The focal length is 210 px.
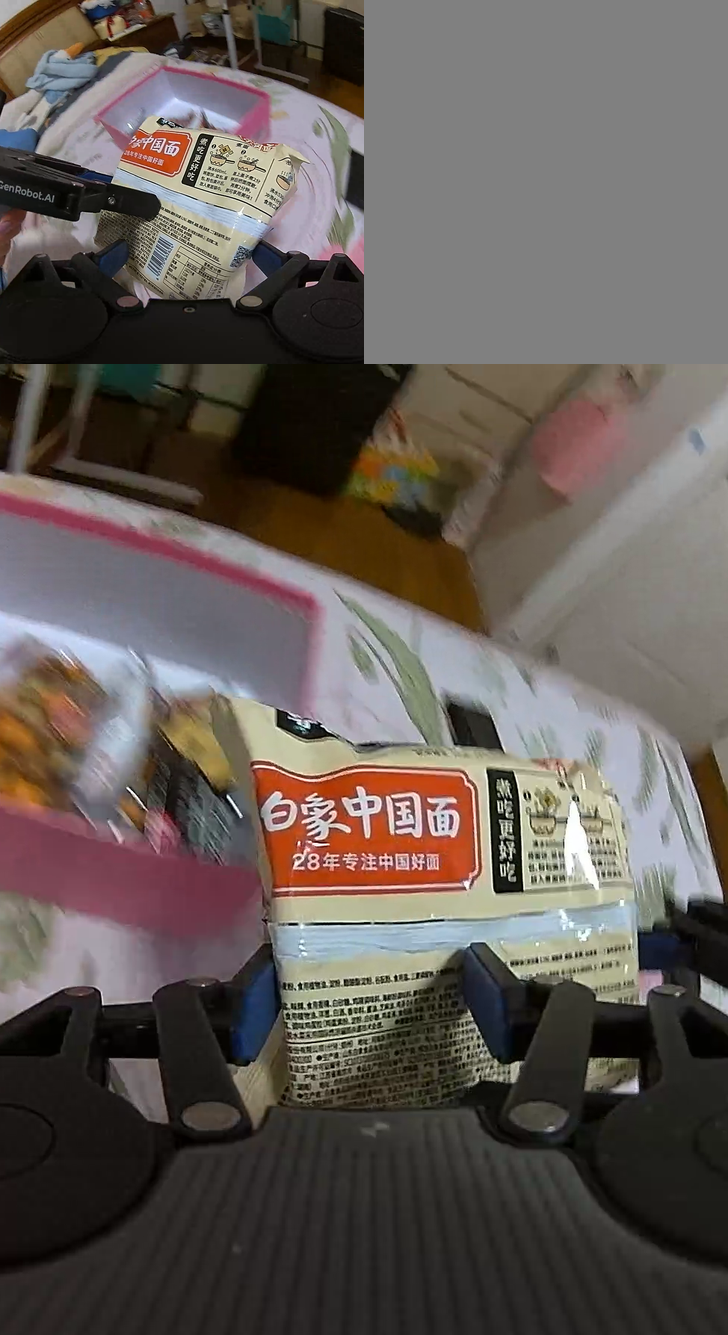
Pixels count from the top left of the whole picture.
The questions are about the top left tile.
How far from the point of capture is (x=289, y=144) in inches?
14.50

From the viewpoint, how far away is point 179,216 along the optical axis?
0.395ft

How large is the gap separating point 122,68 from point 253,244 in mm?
945

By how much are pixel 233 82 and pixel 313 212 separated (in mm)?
267

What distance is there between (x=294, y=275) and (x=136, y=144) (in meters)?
0.142

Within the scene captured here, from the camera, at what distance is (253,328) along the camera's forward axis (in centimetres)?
4.2

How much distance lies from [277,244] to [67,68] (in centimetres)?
104.2

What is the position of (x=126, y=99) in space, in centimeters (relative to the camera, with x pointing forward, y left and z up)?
(44.6, 12.8, 19.0)

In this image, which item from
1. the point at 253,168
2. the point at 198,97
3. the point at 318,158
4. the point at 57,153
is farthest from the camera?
the point at 57,153

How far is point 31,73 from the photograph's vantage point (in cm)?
84.3

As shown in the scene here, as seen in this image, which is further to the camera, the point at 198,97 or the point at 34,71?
the point at 34,71

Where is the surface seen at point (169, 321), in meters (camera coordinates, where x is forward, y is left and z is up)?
(0.047, 0.004, -0.038)

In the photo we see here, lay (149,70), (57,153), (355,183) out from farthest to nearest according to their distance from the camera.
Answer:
(149,70) > (57,153) > (355,183)

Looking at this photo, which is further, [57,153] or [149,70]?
[149,70]

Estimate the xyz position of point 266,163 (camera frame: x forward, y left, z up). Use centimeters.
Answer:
(12.2, -5.2, 1.2)

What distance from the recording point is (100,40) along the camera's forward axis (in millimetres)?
1026

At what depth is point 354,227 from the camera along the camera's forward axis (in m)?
0.245

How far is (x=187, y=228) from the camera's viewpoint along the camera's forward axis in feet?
0.384

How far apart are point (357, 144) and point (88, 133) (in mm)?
720

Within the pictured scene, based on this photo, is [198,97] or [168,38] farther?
[168,38]

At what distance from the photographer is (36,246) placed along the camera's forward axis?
40.1 cm

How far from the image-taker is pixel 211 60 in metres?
1.367

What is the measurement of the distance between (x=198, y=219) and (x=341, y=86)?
5.102 feet
